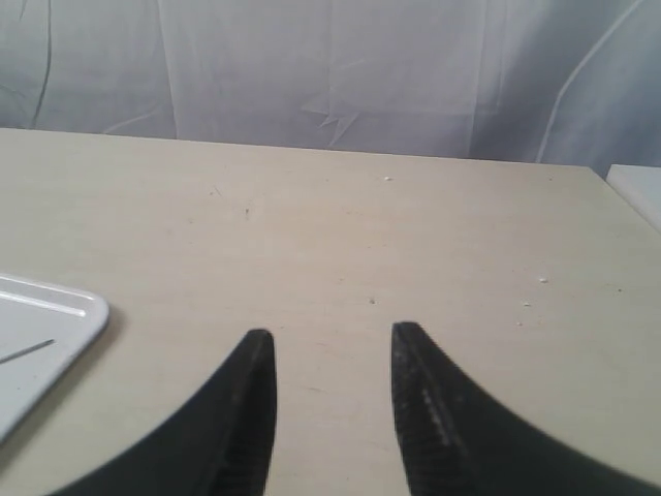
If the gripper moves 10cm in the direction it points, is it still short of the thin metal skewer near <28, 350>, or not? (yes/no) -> yes
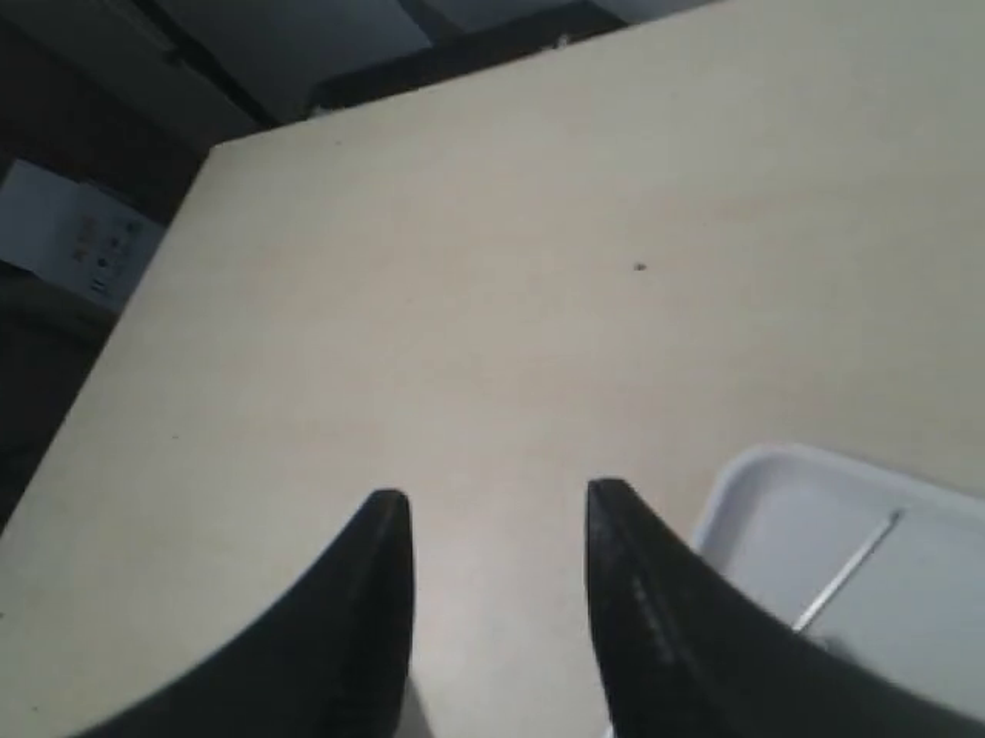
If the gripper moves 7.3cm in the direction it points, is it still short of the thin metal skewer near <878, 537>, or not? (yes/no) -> yes
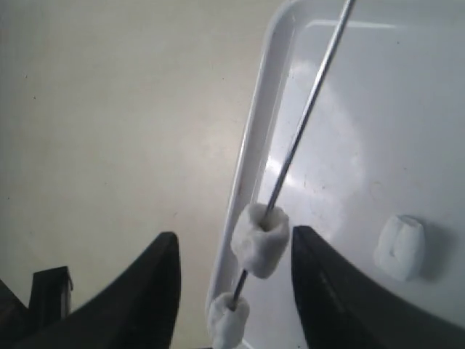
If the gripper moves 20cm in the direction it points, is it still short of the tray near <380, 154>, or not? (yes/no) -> no
